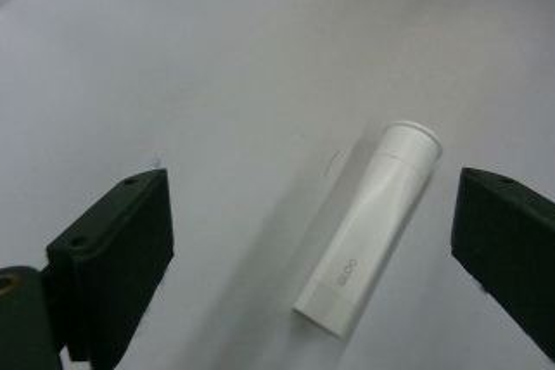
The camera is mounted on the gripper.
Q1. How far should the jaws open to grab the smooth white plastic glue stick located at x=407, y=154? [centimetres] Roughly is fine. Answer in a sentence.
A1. Width-wise, the smooth white plastic glue stick located at x=407, y=154 comes in at 2 centimetres.

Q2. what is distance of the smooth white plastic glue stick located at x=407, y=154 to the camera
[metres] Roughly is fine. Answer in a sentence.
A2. The smooth white plastic glue stick located at x=407, y=154 has a depth from the camera of 0.15 metres.

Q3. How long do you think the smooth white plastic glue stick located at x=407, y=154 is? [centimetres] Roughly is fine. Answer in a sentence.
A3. In real life, the smooth white plastic glue stick located at x=407, y=154 is about 9 centimetres long.

